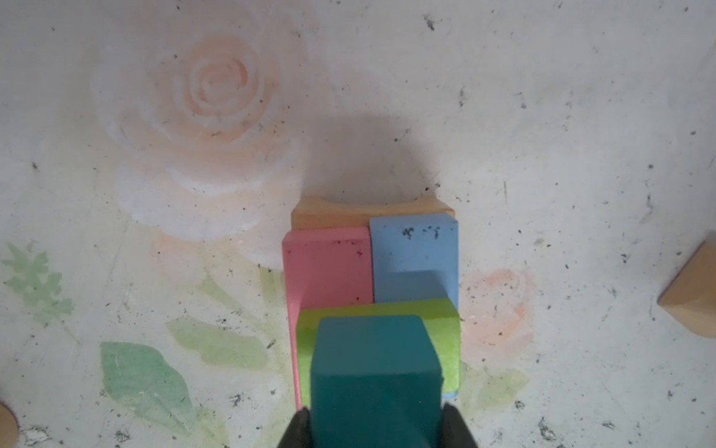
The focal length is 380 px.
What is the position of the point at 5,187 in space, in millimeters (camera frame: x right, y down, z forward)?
(-141, -14, 160)

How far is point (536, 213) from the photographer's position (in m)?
0.168

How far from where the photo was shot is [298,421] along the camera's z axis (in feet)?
0.291

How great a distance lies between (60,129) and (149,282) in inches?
2.61

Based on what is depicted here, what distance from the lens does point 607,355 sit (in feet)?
0.605

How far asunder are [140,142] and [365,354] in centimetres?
12.6

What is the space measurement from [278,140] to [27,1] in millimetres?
101

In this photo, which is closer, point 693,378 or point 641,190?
point 641,190

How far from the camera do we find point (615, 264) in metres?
0.175

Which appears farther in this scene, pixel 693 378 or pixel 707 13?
pixel 693 378

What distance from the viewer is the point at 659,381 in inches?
7.43

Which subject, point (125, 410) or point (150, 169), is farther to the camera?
point (125, 410)

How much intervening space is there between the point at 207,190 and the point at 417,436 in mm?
123

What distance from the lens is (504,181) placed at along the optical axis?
16.5 cm

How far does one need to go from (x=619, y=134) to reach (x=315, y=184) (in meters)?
0.135

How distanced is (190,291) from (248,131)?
0.231 ft

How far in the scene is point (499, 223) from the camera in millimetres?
169

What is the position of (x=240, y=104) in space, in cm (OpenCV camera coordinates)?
(-4.7, -4.5, 15.5)

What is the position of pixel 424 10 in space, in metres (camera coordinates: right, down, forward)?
(0.027, -0.080, 0.150)

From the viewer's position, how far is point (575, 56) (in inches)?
6.09

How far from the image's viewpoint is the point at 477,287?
0.574 feet
